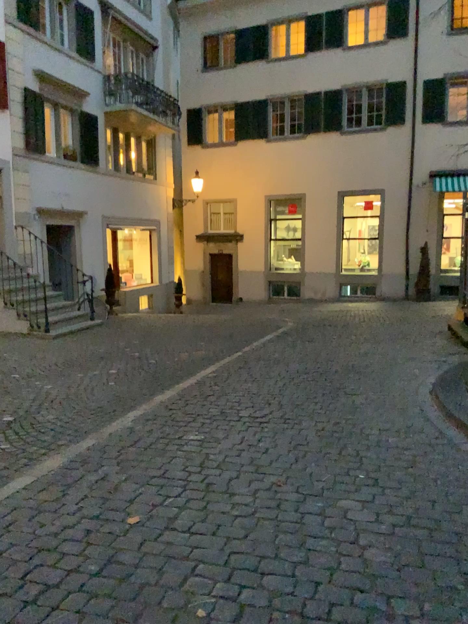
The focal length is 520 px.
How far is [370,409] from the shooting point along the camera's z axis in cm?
478

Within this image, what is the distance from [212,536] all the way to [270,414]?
2.18m

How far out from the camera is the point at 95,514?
9.40 ft

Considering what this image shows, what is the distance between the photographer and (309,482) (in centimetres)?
326

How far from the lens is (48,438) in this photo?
414 cm

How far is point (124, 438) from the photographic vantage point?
4.15 m

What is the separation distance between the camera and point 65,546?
2.54m

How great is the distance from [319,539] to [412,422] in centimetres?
215

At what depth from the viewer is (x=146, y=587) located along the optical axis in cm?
223

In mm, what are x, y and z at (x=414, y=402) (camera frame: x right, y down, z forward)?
(1736, 929, 4938)

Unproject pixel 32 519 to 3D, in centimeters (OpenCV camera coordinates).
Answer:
(-110, 117, 282)

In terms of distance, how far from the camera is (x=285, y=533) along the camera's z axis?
8.65ft

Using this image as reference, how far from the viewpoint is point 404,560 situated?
240 centimetres

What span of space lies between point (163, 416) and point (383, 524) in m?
2.48

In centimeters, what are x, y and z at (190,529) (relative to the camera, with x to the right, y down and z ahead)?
(-22, 117, 270)
